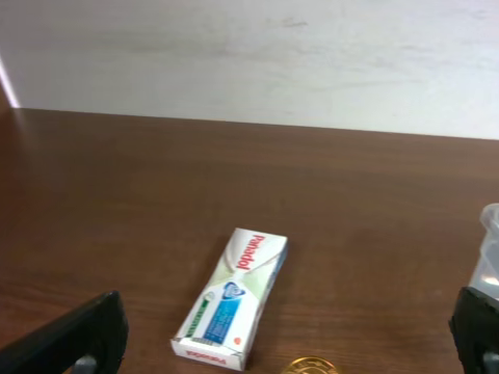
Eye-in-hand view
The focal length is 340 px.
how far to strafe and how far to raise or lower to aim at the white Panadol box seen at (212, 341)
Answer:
left 5.2 cm, down 11.6 cm
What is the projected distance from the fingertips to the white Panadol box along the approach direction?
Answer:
8.4 cm
